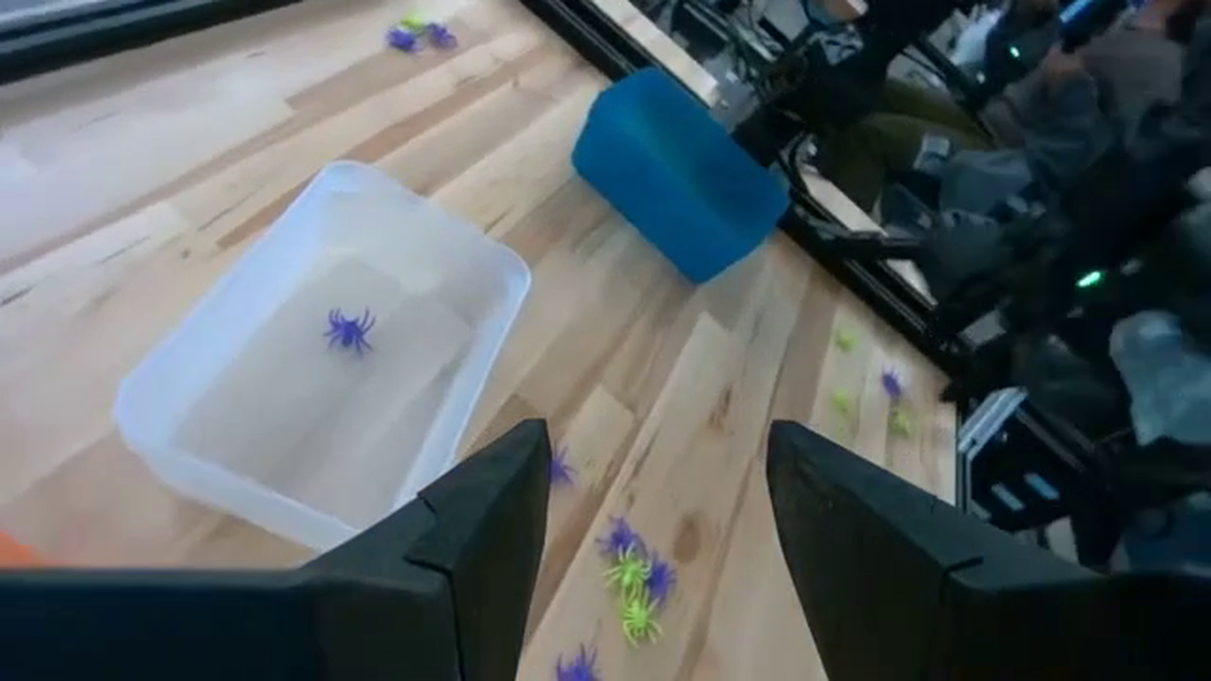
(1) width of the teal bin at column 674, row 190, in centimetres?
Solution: Around 17.9 centimetres, I'd say.
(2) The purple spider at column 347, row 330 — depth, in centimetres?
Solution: 35.6 centimetres.
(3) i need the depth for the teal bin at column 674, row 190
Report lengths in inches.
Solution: That's 19.9 inches.
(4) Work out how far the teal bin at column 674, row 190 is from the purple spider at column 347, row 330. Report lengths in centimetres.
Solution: About 28.1 centimetres, straight-line.
